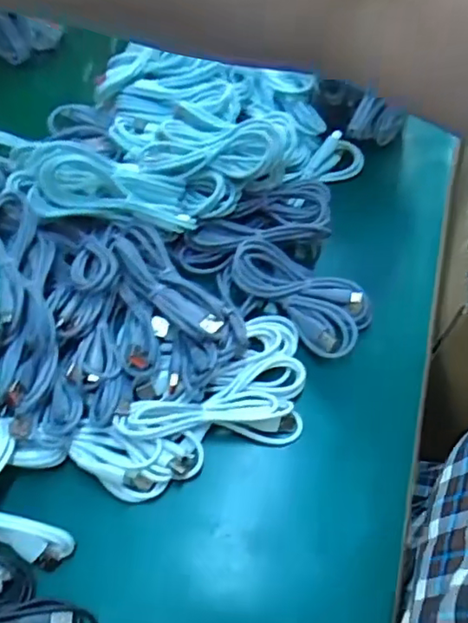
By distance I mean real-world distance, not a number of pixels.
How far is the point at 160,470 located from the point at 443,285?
0.954ft

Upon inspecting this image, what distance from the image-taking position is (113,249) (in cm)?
42.5

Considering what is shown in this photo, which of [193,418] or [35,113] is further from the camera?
[35,113]

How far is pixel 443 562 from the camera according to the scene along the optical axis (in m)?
0.245

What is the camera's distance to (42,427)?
36.2 cm

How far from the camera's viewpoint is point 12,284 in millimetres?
388

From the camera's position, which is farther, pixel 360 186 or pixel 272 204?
pixel 360 186

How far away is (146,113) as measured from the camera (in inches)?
21.03

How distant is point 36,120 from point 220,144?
307mm

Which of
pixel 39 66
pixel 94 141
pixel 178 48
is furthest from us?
pixel 39 66

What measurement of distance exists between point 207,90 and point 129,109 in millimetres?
75

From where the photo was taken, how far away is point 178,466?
14.34 inches

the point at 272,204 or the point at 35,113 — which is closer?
the point at 272,204

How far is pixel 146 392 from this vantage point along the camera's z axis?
1.270 feet

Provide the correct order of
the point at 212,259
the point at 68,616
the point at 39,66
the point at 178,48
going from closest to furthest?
the point at 68,616
the point at 178,48
the point at 212,259
the point at 39,66

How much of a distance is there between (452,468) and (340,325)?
156mm

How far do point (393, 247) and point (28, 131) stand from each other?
0.434 metres

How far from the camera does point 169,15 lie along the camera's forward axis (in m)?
0.327

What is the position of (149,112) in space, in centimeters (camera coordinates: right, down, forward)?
(-7.5, -17.3, 53.5)

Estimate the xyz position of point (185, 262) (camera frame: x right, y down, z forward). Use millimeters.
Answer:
(-38, -37, 459)

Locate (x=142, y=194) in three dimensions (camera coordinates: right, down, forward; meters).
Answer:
(-0.070, -0.087, 0.451)

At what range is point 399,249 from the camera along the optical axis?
0.586 meters
